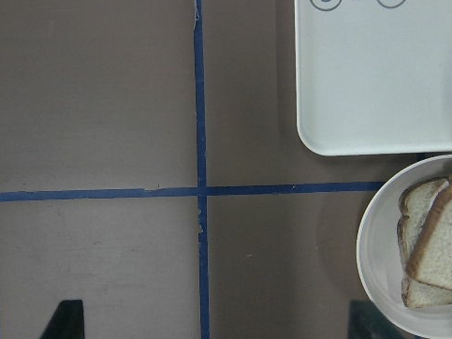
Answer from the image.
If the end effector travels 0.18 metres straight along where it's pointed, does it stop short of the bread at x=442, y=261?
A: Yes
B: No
A
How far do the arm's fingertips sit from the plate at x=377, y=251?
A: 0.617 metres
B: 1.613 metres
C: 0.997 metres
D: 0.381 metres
D
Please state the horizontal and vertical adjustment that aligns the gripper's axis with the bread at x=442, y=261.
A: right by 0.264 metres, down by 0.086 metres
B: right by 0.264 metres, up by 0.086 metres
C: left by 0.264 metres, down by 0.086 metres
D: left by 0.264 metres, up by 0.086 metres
A
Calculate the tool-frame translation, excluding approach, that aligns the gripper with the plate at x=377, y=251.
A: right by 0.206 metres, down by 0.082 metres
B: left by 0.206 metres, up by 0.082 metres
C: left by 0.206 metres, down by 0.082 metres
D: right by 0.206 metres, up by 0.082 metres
A
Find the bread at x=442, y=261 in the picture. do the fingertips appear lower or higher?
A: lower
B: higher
A
